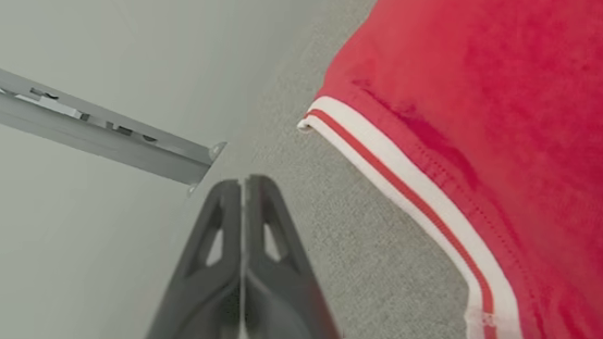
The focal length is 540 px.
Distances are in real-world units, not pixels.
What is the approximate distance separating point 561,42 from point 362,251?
0.436 feet

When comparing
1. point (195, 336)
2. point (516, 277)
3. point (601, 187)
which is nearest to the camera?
point (195, 336)

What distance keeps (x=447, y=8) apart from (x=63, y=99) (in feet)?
2.049

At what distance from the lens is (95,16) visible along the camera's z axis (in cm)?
62.2

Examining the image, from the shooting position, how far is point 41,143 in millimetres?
700

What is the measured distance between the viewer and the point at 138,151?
2.471 ft

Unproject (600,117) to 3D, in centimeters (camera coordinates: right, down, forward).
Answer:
(7.0, -1.3, 13.5)

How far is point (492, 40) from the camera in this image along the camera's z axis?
0.519 feet

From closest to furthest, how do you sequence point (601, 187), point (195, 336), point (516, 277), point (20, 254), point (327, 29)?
1. point (195, 336)
2. point (601, 187)
3. point (516, 277)
4. point (327, 29)
5. point (20, 254)

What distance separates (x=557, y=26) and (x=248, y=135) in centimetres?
27.9

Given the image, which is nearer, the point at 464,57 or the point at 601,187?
the point at 601,187

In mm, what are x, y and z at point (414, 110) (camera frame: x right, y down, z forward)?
(35, -19, 176)

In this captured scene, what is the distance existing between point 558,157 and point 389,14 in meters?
0.092

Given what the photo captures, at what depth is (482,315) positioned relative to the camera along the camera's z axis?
160 millimetres

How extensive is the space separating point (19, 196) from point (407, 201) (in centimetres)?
71.7

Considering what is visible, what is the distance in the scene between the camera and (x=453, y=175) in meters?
0.168

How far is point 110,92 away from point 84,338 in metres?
0.517

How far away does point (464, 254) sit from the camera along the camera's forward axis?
0.567 feet

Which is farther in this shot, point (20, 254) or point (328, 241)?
point (20, 254)

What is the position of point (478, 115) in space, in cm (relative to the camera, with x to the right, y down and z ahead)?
(4.9, -1.6, 15.7)

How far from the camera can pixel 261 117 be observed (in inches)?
15.51

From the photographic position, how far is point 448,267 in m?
0.210

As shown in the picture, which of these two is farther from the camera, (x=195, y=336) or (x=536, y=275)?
(x=536, y=275)
